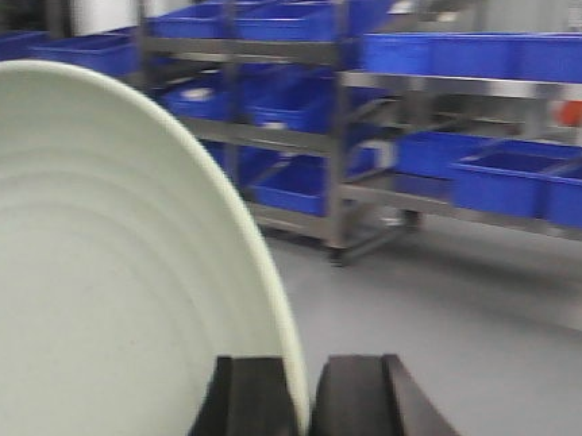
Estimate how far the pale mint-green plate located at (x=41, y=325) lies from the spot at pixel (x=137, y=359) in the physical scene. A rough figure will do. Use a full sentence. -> Taking depth into account, the spot at pixel (x=137, y=359) and the pale mint-green plate located at (x=41, y=325) are 3 cm apart.
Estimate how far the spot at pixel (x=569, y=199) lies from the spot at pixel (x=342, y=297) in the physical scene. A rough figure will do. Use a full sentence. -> Taking depth into account, the spot at pixel (x=342, y=297) and the spot at pixel (x=569, y=199) are 95 cm apart.
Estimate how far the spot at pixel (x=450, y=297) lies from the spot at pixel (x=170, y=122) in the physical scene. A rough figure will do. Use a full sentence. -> Taking depth into account, the spot at pixel (x=170, y=122) and the spot at pixel (x=450, y=297) are 249 cm apart.
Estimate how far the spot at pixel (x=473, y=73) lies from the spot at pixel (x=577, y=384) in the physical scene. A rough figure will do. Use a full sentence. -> Taking depth into account, the spot at pixel (x=577, y=384) and the spot at pixel (x=473, y=73) are 102 cm apart.
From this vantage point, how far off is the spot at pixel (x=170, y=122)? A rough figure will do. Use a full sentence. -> The spot at pixel (x=170, y=122) has a depth from the camera of 15 cm.
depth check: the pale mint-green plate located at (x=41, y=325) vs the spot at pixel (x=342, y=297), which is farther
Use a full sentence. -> Between the pale mint-green plate located at (x=41, y=325) and the spot at pixel (x=342, y=297), the object deeper in the scene is the spot at pixel (x=342, y=297).
